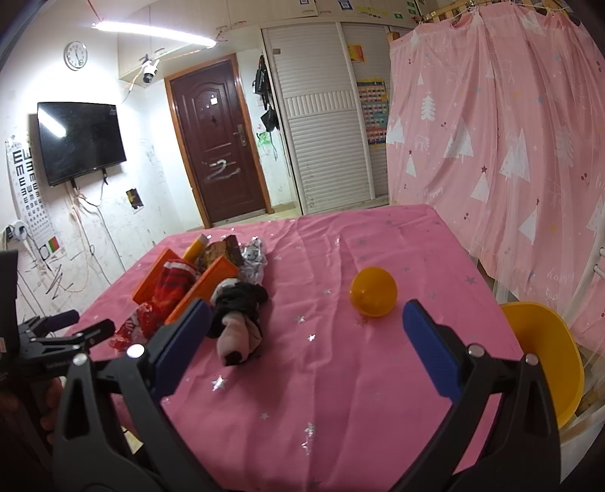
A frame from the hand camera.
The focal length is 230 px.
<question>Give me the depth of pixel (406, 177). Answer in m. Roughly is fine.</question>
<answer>1.5 m</answer>
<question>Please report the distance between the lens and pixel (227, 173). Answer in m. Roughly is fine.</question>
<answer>2.6 m</answer>
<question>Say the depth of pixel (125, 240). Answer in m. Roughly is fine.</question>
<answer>1.5 m</answer>
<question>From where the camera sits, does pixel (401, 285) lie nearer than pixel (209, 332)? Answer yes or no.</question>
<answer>no</answer>
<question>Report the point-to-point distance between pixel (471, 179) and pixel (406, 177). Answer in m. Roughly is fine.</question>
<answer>0.6 m</answer>
